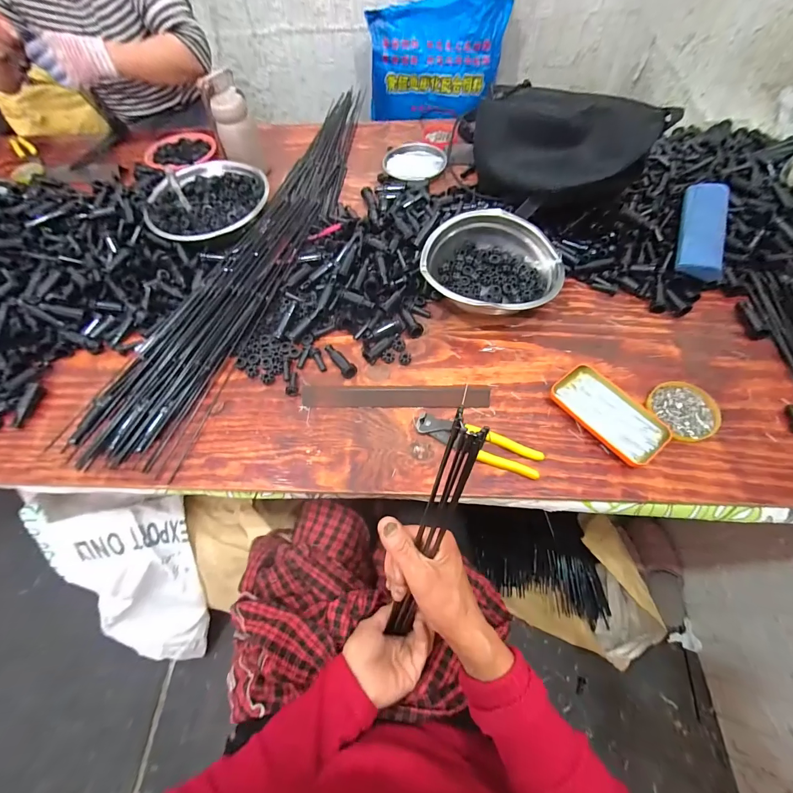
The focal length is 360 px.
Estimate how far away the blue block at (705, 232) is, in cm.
55.8
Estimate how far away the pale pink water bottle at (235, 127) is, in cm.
74.8
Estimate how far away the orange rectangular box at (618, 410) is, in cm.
47.9
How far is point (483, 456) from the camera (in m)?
0.456
